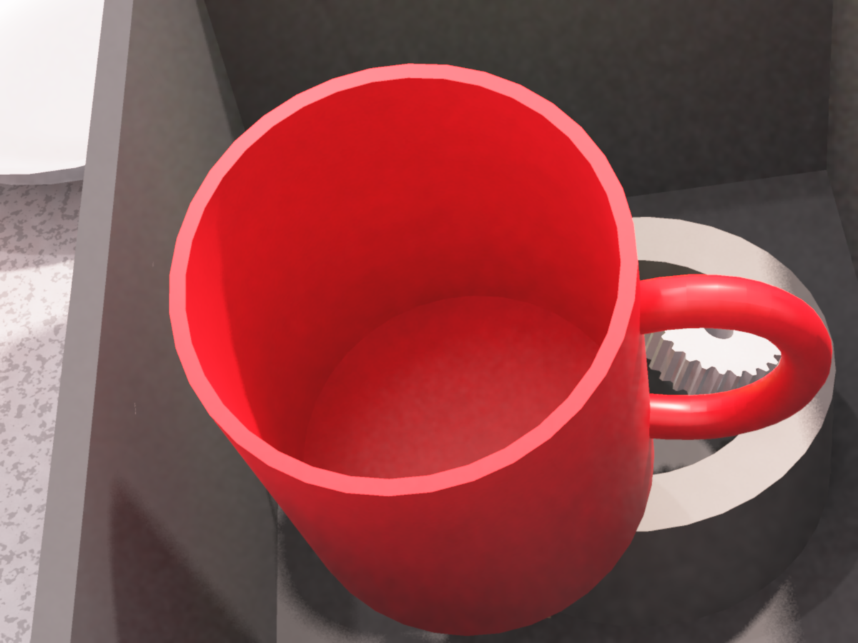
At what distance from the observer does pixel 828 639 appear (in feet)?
1.534

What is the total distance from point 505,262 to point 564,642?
0.428ft

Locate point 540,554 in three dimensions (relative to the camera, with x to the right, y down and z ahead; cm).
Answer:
(2.2, 4.7, 34.8)

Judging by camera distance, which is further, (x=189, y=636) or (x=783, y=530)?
(x=783, y=530)

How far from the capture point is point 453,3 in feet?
1.695

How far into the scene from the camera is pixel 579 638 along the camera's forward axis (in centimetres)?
47.9

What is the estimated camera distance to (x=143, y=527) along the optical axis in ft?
1.193

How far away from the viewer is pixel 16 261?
610 mm

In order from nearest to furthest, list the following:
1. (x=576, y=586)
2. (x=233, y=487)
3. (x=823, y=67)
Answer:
1. (x=576, y=586)
2. (x=233, y=487)
3. (x=823, y=67)

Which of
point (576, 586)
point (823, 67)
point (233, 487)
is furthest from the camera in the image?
point (823, 67)

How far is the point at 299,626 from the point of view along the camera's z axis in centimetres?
49.4

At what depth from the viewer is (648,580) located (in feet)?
1.508

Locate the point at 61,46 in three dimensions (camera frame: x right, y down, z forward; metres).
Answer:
(-0.144, -0.108, 0.678)

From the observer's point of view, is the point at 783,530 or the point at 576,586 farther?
the point at 783,530

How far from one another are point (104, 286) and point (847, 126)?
26.2cm

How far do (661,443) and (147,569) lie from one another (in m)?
0.201

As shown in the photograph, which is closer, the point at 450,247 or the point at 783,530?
the point at 450,247

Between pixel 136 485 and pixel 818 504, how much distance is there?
8.17 inches

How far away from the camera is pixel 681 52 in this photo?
536mm

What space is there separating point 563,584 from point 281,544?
0.156m

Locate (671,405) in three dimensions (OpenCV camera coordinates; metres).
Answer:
(0.053, 0.018, 0.377)

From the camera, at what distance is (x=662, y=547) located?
0.448 meters

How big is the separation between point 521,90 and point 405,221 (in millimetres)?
66
